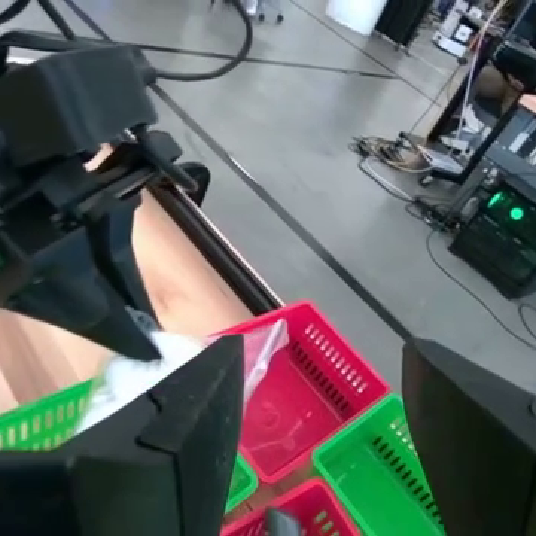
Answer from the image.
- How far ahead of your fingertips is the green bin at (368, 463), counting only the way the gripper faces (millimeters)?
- around 229 millimeters
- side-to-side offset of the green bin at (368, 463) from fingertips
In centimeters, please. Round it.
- right 6 centimeters
